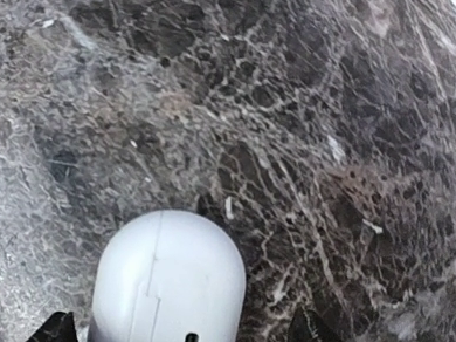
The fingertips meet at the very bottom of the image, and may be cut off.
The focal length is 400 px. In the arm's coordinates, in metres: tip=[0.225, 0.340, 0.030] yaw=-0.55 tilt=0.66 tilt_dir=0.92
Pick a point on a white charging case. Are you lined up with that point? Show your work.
White charging case: at (167, 282)
Going straight down, the gripper lands at: (183, 333)
Offset right in the image ~ -0.004 m
Offset up in the image ~ 0.014 m
Image right, in the arm's axes = (cos(yaw), sin(yaw)) = (cos(-0.55), sin(-0.55)) = (0.853, -0.523)
Image up, in the arm's axes = (-sin(yaw), cos(yaw)) = (0.523, 0.853)
Move = offset right * image right + offset up * image up = -0.004 * (0.853, -0.523) + 0.014 * (0.523, 0.853) = (0.004, 0.014) m
Goal = tip + move = (0.225, 0.340) + (0.004, 0.014) = (0.229, 0.354) m
Distance to move = sqrt(0.004**2 + 0.014**2) = 0.015 m
Lined up (within 0.02 m)? 0.015 < 0.02, so yes
